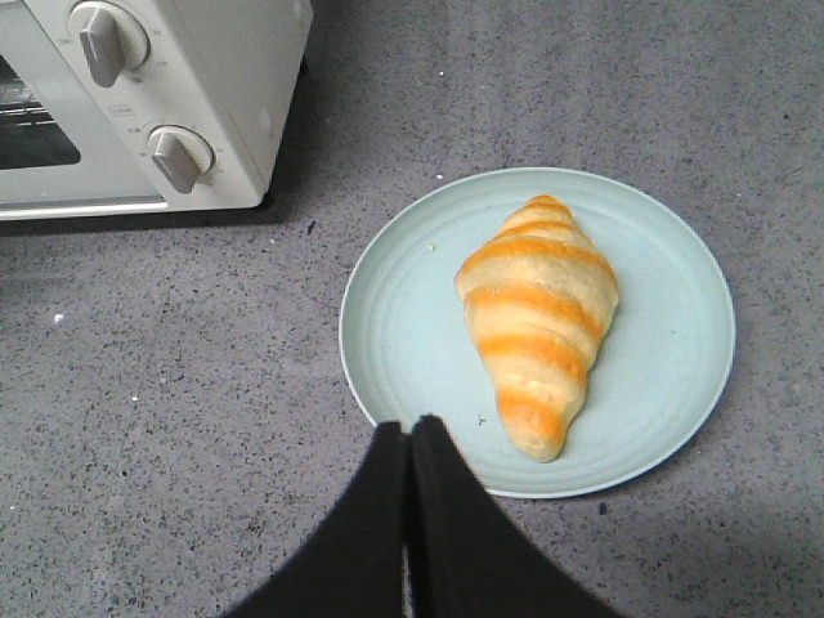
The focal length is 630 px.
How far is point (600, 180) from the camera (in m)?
0.366
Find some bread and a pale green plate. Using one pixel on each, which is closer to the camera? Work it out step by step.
Bread: at (540, 316), depth ≈ 30.3 cm
Pale green plate: at (413, 334), depth ≈ 35.7 cm
Compare the depths: 30.3 < 35.7
Closer to the camera: bread
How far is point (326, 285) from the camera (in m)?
0.392
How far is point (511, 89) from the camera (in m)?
0.466
